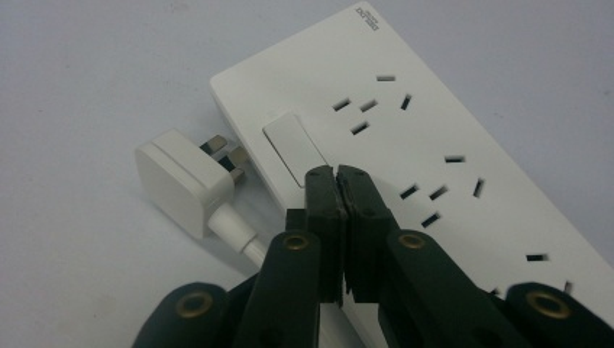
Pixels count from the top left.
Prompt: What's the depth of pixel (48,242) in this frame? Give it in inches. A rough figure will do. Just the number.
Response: 5

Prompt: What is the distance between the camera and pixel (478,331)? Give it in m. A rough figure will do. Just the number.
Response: 0.05

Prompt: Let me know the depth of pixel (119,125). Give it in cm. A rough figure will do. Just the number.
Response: 15

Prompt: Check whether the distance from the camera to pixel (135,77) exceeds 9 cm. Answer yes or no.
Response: Yes.

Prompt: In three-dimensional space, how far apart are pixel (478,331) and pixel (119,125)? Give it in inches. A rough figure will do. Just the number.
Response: 6

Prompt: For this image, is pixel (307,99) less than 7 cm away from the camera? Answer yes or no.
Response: No.

